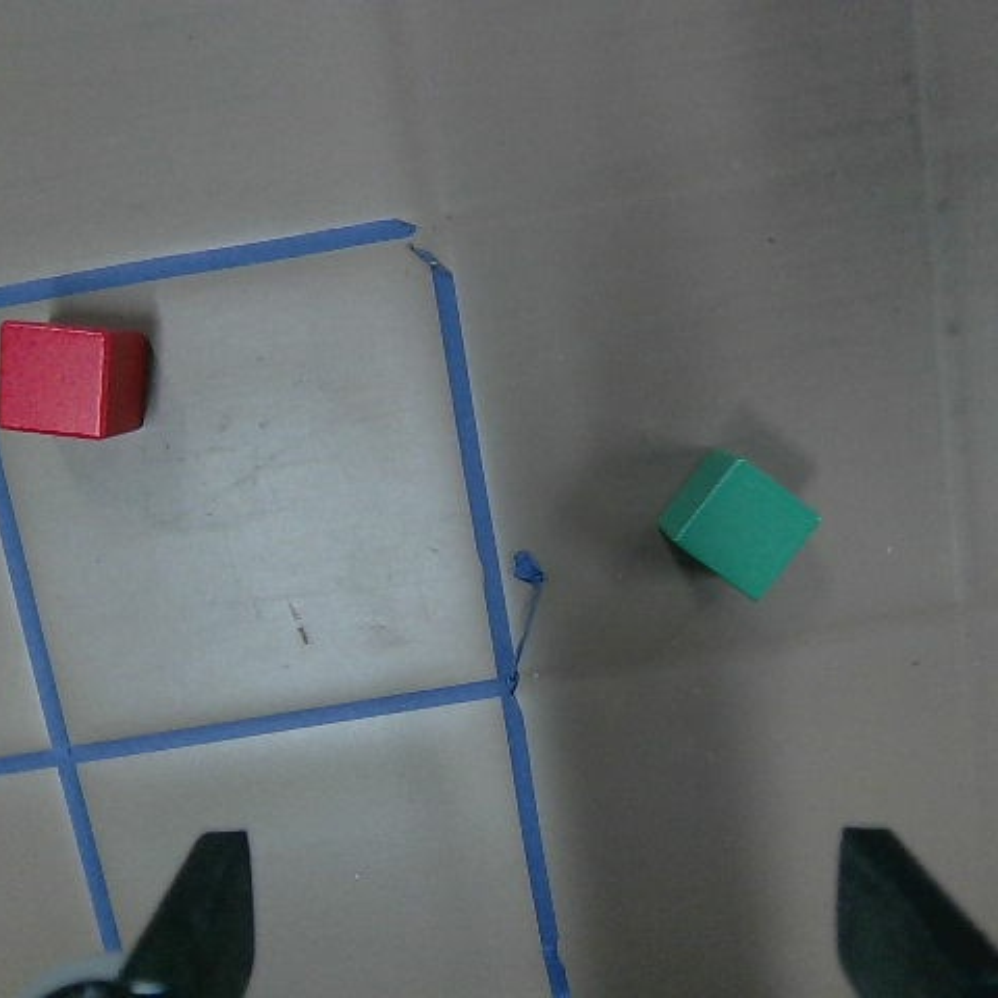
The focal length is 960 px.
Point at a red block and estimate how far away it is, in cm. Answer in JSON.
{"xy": [71, 383], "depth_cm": 43.1}
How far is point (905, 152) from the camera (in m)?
0.46
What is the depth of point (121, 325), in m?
0.48
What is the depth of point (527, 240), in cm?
46.8
